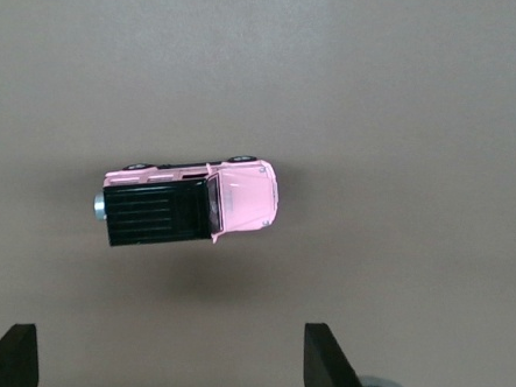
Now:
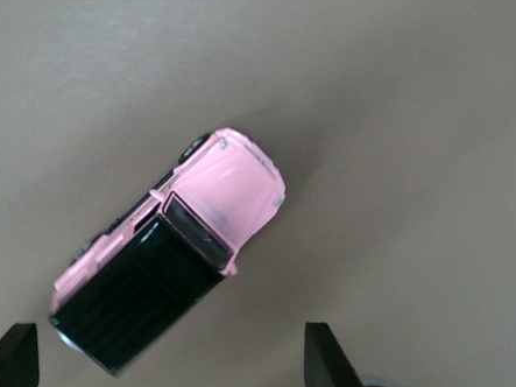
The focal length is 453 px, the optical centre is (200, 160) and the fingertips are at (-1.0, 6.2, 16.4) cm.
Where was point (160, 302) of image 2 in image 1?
[169, 225]
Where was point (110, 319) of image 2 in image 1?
[134, 214]
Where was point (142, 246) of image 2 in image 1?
[184, 188]
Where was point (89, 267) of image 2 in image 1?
[141, 177]
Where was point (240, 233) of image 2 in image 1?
[232, 224]
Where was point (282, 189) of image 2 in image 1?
[272, 218]
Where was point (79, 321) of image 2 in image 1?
[119, 202]
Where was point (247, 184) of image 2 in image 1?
[256, 200]
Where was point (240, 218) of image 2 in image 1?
[238, 216]
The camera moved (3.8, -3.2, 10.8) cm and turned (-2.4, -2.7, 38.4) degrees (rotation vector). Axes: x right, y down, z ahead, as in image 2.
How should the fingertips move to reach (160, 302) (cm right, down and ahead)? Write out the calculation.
Same point in image 1: (169, 225)
Lens distortion: small
Corrected for the turn = (169, 225) rotated by (2.4, 2.7, -38.4) degrees = (230, 205)
Shift in y = 205 - 302 = -97 px
Pixels from centre = 205 - 160 = 45 px
Depth = (focal length × move down - pixels from centre × move ahead) / shift = (453 × (-3.2) - 45 × 10.8) / (-97) = (-1449.6 - 486) / (-97) = -1935.6 / (-97) = 20.0 cm
Right of the camera = (x - centre x) × depth / focal length = (160 - 200) × 20.0 / 453 = -1.8 cm
Down from the camera = (y - centre y) × depth / focal length = (302 - 160) × 20.0 / 453 = 6.3 cm
From the fingertips = (right, down, depth) - fingertips = (-1.8, 6.3, 20.0) - (-1.0, 6.2, 16.4) = (-0.8, 0.1, 3.6) cm
Between the fingers? no
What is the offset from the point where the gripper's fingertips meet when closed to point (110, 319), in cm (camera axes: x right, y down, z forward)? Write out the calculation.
Same point in image 1: (134, 214)
Lens distortion: small
Corrected for the turn = (134, 214) rotated by (2.4, 2.7, -38.4) degrees = (196, 218)
Shift in y = 218 - 319 = -101 px
Pixels from centre = 218 - 160 = 58 px
Depth = (focal length × move down - pixels from centre × move ahead) / shift = (453 × (-3.2) - 58 × 10.8) / (-101) = (-1449.6 - 626.4) / (-101) = -2076 / (-101) = 20.6 cm
Right of the camera = (x - centre x) × depth / focal length = (110 - 200) × 20.6 / 453 = -4.1 cm
Down from the camera = (y - centre y) × depth / focal length = (319 - 160) × 20.6 / 453 = 7.2 cm
From the fingertips = (right, down, depth) - fingertips = (-4.1, 7.2, 20.6) - (-1.0, 6.2, 16.4) = (-3.1, 1.0, 4.2) cm
Between the fingers? no
